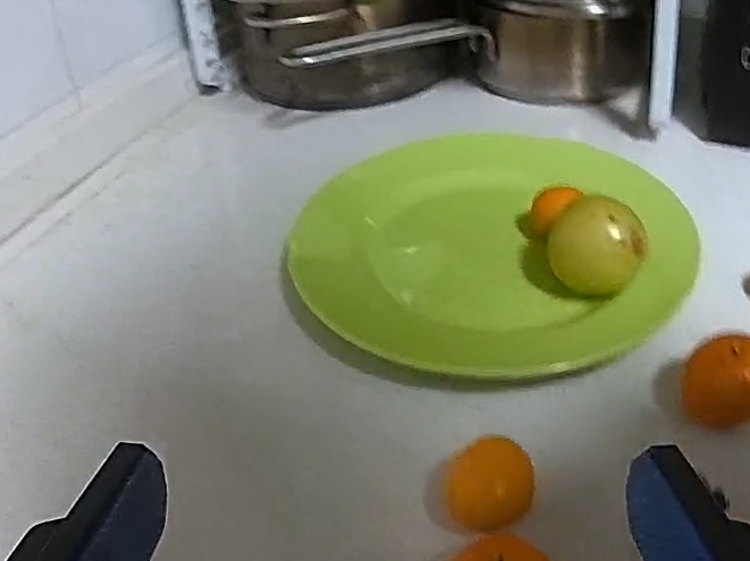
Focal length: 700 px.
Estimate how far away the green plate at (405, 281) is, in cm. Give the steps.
Actual size ≈ 22.0 cm
Edge pixels: (281, 257), (701, 257)
Apparent size = 701 − 281 = 420 px
Depth = focal length × actual size / apparent size = 700 × 22.0 / 420 = 36.7 cm
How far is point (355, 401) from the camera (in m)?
0.308
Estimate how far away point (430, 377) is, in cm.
31.6
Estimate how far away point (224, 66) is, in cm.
60.3
